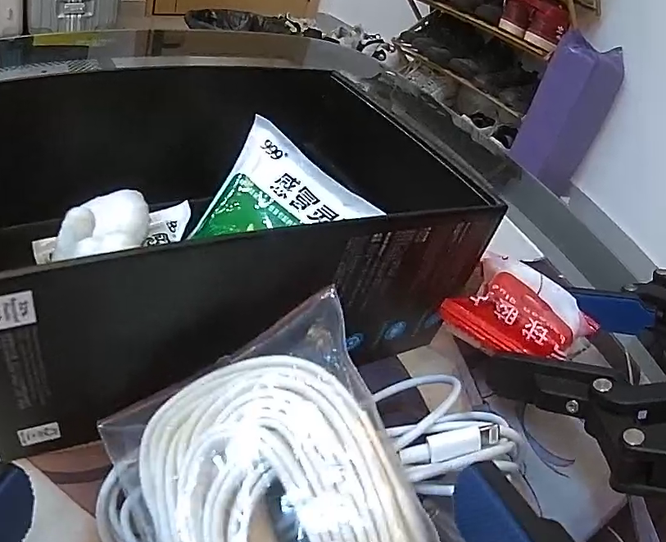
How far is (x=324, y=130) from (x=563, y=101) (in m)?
1.297

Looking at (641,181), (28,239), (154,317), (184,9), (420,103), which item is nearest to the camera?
(154,317)

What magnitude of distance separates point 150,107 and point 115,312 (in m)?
0.122

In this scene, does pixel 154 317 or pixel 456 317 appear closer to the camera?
pixel 154 317

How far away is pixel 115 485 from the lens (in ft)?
0.423

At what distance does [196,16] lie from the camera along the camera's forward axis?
1150 millimetres

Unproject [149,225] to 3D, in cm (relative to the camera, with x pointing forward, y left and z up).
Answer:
(19.8, 7.5, 2.0)

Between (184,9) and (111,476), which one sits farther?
(184,9)

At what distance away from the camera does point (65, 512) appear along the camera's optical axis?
117 mm

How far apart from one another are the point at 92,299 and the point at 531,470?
17.4 centimetres

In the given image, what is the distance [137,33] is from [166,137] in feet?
1.169

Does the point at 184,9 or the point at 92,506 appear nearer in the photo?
the point at 92,506

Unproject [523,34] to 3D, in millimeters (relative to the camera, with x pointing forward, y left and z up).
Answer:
(1349, -604, 721)

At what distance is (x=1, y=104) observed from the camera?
0.155 m

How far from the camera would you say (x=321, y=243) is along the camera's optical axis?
0.132 m

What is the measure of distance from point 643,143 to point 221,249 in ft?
5.256

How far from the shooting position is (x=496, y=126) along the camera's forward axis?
5.180 ft

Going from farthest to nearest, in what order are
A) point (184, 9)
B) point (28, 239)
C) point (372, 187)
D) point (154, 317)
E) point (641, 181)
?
point (184, 9) → point (641, 181) → point (372, 187) → point (28, 239) → point (154, 317)

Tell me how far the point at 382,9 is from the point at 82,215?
2345 millimetres

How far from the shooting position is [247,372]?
0.401 ft

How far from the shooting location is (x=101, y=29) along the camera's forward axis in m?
1.547

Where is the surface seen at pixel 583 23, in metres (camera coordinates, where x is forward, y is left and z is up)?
(1.332, -0.830, 0.793)

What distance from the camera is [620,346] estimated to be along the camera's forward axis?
0.276 metres
